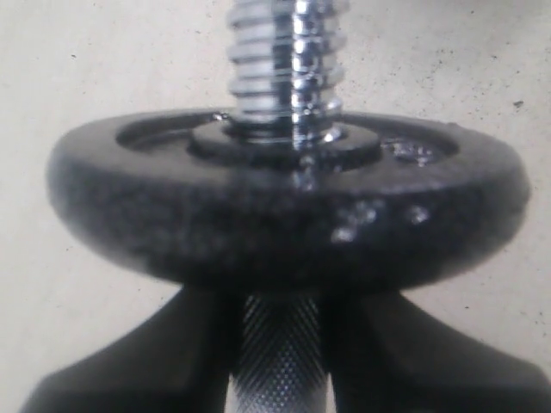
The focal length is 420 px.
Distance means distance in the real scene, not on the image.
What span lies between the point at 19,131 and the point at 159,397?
32.8cm

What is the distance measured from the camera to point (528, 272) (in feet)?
0.524

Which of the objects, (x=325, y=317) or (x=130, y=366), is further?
(x=325, y=317)

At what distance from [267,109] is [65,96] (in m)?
0.260

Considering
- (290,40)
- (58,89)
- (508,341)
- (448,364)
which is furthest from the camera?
(58,89)

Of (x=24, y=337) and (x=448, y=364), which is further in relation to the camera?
(x=24, y=337)

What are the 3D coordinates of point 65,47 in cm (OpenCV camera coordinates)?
(-15.4, -10.3, 31.5)

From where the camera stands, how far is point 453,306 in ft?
0.559

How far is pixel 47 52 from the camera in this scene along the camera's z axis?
12.77 inches

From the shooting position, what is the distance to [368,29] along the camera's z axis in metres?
0.200

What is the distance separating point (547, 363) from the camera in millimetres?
154

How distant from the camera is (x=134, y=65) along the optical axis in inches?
10.91

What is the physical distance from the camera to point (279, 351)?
0.095 metres

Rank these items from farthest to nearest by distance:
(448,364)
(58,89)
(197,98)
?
(58,89) → (197,98) → (448,364)

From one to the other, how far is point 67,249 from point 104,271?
3.9 cm

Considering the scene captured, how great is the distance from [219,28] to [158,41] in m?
0.047

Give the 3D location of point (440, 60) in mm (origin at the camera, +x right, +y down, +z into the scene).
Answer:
(71, -54, 182)

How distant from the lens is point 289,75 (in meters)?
0.092

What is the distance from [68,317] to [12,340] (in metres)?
0.057

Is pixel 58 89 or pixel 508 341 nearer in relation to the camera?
pixel 508 341

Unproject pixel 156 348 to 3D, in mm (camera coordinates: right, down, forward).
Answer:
(-19, 27, 70)

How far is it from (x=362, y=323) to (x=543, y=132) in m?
0.128

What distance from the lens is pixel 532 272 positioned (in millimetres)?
159
